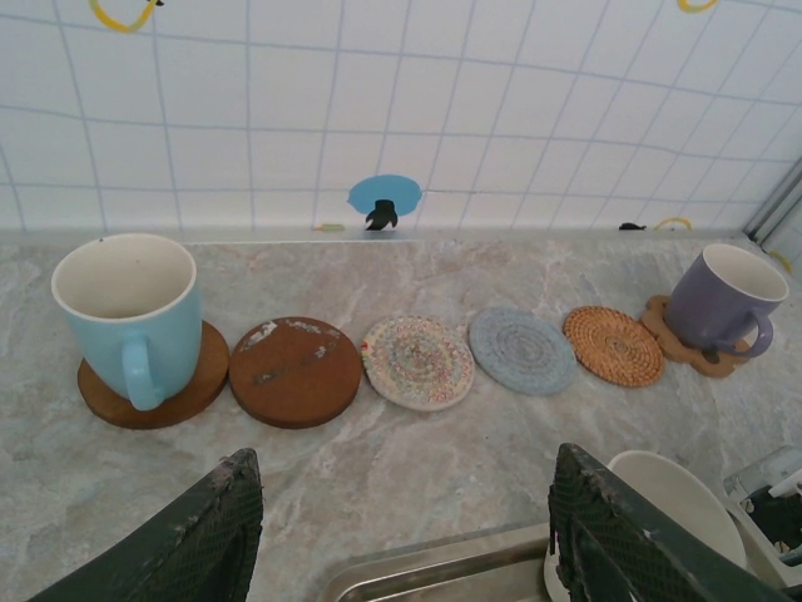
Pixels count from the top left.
Question: left/right distance from the fingertips to the blue cup at pixel 127,294
Answer in a sentence.
Answer: Relative to the jaws, the side-to-side position of the blue cup at pixel 127,294 is 20.0 centimetres to the left.

Question: Looking at the image, how far left or right of the fingertips is the dark brown coaster at pixel 296,369? Answer in a sentence.
Answer: The sideways correction needed to align the end effector with the dark brown coaster at pixel 296,369 is 8.8 centimetres to the left.

Question: how far left or right do the fingers have to go to be in line with the grey-blue coaster at pixel 516,345
Answer in a sentence.
Answer: To line the gripper up with the grey-blue coaster at pixel 516,345, it needs to move 11.2 centimetres to the right.

